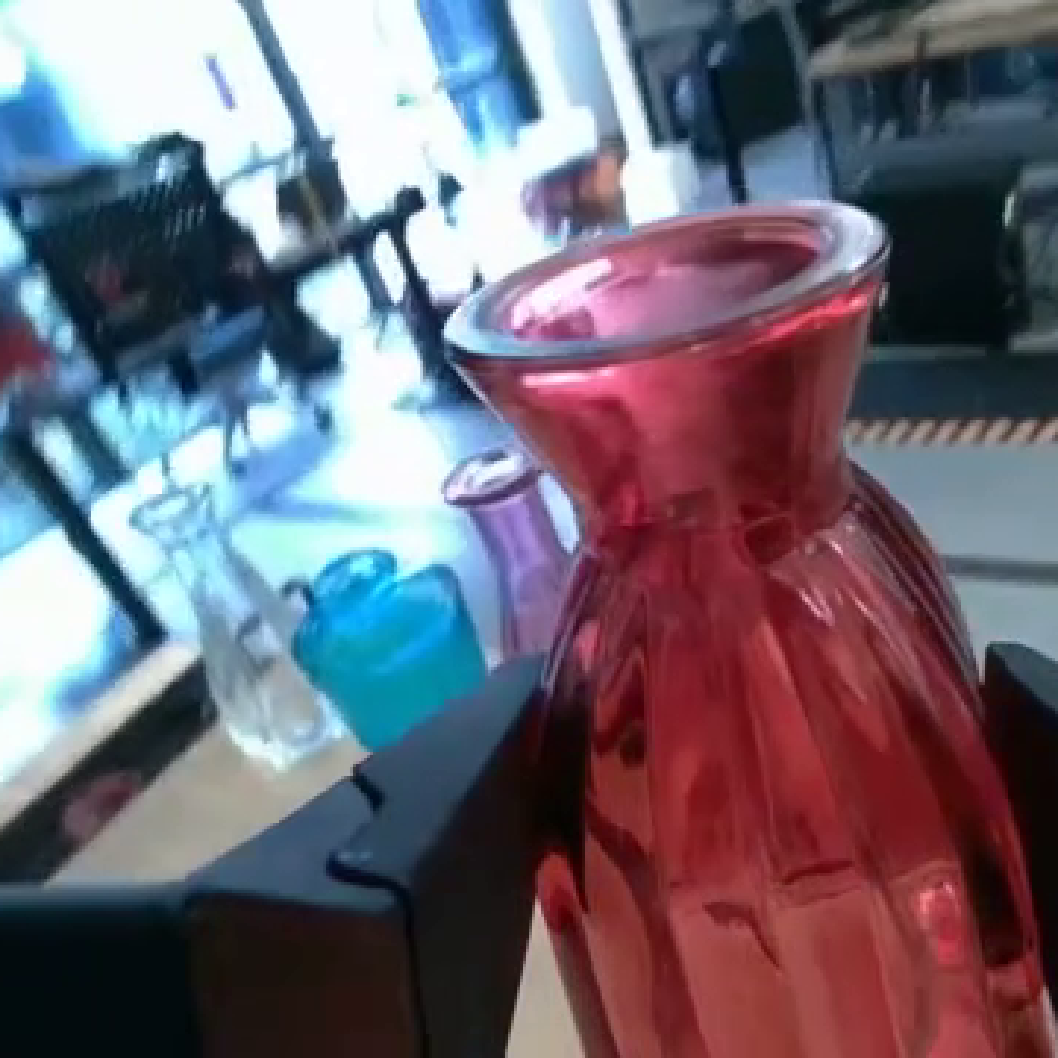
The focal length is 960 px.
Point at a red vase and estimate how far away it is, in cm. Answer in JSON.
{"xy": [783, 886], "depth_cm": 8.1}
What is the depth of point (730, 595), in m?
0.080
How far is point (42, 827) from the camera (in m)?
0.658
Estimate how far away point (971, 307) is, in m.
2.717
